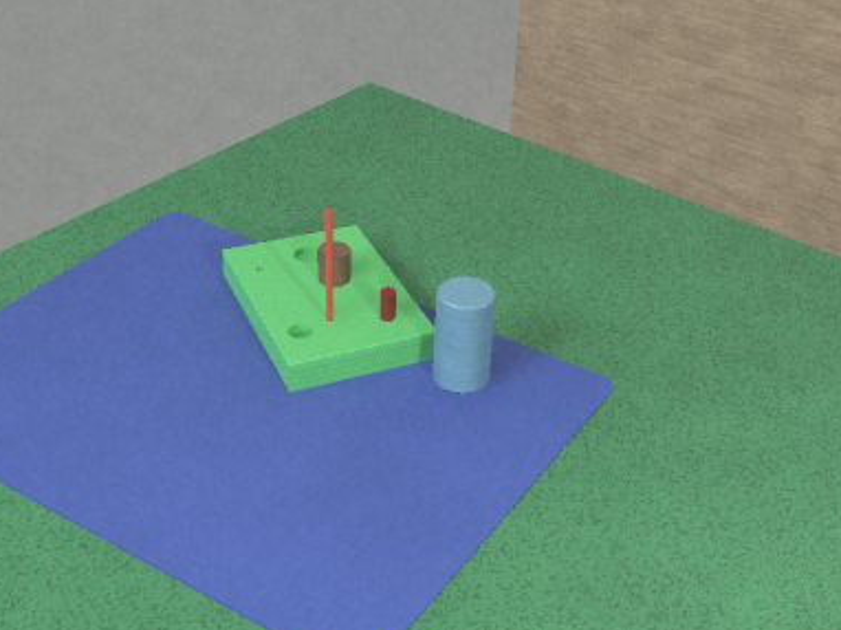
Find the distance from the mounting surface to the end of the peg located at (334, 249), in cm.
2
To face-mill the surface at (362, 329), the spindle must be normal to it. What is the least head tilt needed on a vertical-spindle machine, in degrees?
0
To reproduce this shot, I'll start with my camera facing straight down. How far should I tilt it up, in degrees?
56
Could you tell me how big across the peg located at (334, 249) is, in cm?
2
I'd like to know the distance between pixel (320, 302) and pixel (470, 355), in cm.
10
